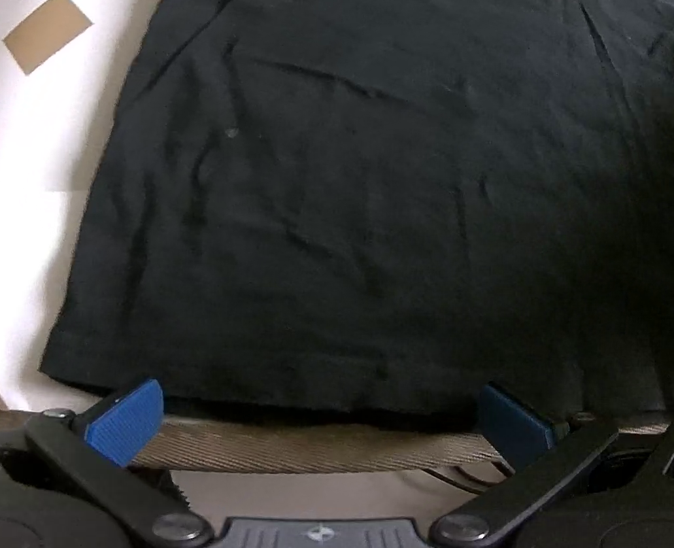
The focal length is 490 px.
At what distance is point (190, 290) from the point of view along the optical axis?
15.4 centimetres

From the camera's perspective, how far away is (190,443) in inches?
5.59

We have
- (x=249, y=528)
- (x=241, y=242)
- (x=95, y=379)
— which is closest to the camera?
(x=249, y=528)

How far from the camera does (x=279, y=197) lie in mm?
166

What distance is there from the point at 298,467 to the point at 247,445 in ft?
0.057

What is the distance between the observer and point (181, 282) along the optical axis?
0.506 ft

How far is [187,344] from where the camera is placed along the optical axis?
0.486 feet

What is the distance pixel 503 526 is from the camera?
0.201 feet

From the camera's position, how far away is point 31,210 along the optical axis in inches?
6.42

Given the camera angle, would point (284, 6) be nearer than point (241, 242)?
No

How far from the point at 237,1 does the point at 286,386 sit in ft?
0.540

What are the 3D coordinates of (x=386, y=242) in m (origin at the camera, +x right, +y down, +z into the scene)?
(0.017, -0.011, 0.164)

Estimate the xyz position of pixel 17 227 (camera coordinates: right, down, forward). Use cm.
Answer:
(-12.4, -1.8, 16.1)

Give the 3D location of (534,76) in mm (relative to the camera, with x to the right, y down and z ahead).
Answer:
(88, -86, 191)

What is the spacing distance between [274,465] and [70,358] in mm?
74

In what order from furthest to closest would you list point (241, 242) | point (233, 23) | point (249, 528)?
1. point (233, 23)
2. point (241, 242)
3. point (249, 528)

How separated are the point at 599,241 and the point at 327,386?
117 mm

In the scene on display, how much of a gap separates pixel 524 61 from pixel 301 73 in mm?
101

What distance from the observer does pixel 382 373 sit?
0.495ft

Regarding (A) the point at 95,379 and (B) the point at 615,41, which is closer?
(A) the point at 95,379

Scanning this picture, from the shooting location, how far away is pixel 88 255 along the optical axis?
0.154 meters

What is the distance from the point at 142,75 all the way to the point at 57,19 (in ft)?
0.250

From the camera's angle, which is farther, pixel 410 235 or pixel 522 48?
pixel 522 48
